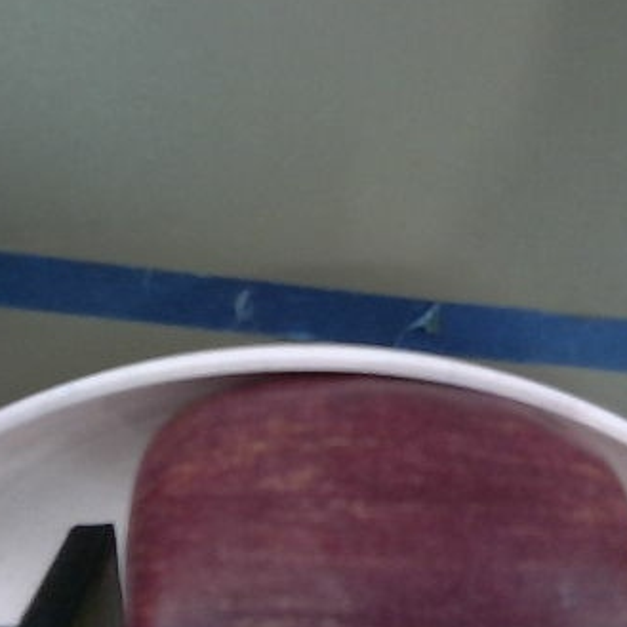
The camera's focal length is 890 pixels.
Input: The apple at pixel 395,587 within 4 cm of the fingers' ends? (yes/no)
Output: No.
